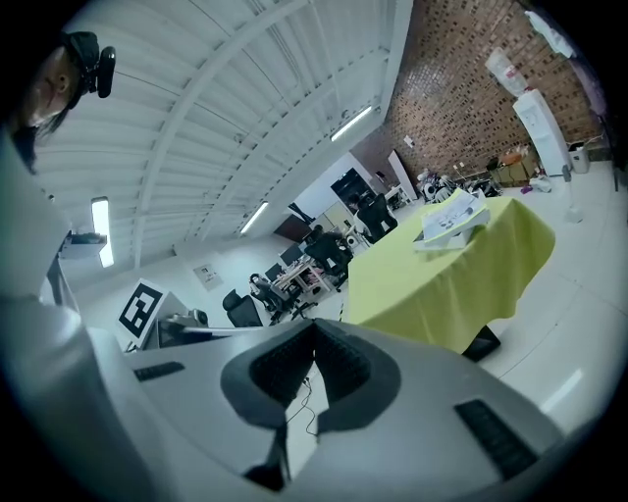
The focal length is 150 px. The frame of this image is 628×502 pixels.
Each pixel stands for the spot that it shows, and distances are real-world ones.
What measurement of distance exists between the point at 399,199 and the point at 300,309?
4.464 metres

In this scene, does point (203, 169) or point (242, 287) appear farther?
point (242, 287)

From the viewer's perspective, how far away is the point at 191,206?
2.329m

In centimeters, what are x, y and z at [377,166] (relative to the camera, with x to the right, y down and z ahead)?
(218.7, -290.8, 454.3)

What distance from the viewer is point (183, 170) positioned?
5.235 ft

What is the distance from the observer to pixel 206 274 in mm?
2976

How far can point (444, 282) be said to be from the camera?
0.954ft

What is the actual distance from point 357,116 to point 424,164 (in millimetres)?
2168

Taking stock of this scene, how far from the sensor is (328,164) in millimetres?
3855

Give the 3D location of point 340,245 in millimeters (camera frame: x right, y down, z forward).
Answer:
(469, -77, 2677)

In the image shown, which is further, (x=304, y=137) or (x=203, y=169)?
(x=304, y=137)

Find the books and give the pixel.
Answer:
[453,215]

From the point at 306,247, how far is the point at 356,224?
0.918m

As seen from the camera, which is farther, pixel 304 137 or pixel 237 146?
pixel 304 137

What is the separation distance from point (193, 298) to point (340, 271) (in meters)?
2.899

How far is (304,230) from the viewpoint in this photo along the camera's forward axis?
4889mm

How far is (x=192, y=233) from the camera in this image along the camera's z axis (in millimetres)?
3034

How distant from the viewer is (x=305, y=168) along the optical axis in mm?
3745
